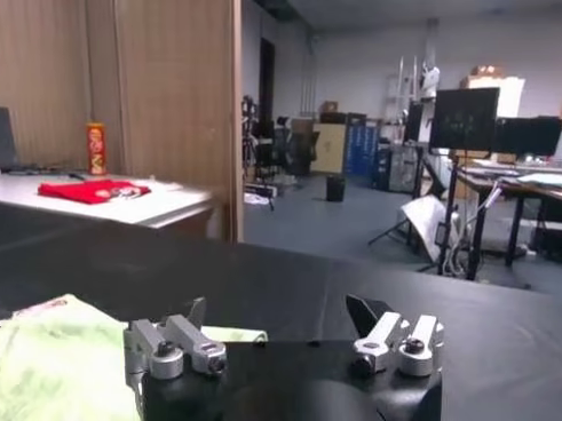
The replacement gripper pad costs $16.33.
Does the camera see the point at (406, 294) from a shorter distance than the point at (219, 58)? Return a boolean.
true
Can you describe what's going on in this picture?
Metal gripper parts are in front of a black surface, with a pale green cloth at the left. Behind it, a white table holds red fabric and a red can beside a wooden partition. The rest of the room looks like a workshop or lab, with monitors, stands and equipment on a grey floor.
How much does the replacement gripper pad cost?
The replacement gripper pad costs $16.33.
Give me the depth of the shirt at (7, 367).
0.29 m
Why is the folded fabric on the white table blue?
It's actually red.
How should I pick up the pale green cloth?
Pinch a fold and lift gently.
